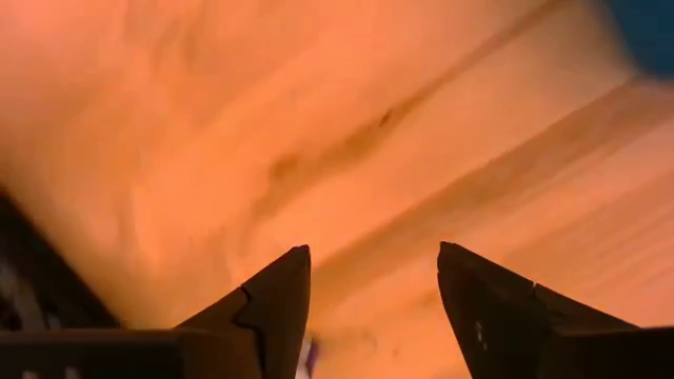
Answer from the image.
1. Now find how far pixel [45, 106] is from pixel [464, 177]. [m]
The direct distance between pixel [464, 177] and pixel [45, 106] works out to 0.220 meters.
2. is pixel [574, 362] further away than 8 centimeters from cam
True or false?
False.
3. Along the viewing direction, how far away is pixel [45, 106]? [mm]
From the viewpoint of this photo, pixel [45, 106] is 179 millimeters away.
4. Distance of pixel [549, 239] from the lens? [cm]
The distance between the lens and pixel [549, 239] is 16.6 centimeters.
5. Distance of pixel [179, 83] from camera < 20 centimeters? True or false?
True.
